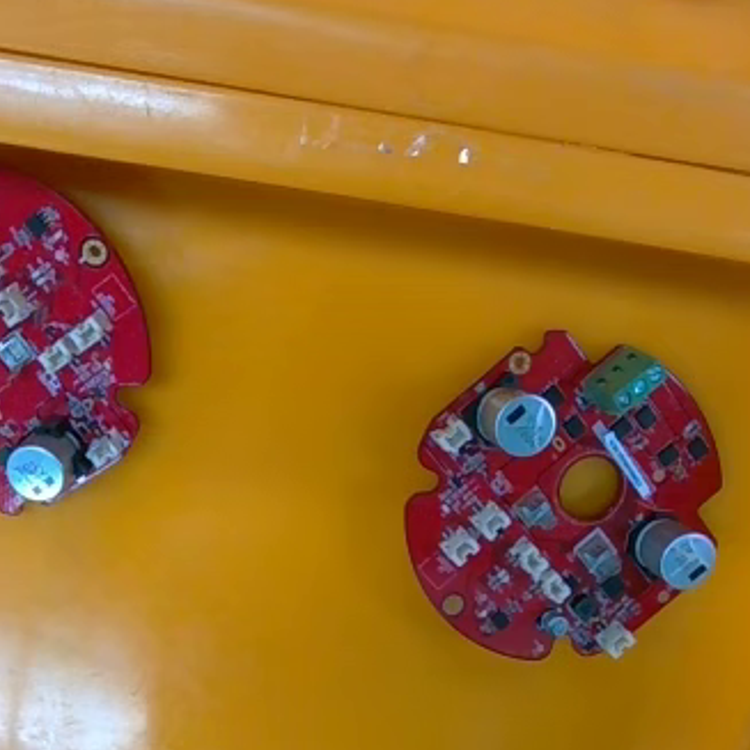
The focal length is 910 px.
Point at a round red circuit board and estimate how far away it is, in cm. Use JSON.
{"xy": [501, 553], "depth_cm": 25.0}
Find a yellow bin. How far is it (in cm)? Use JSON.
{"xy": [333, 120], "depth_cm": 16.3}
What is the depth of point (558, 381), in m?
0.241
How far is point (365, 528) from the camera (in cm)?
26.2
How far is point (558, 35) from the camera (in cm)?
21.5
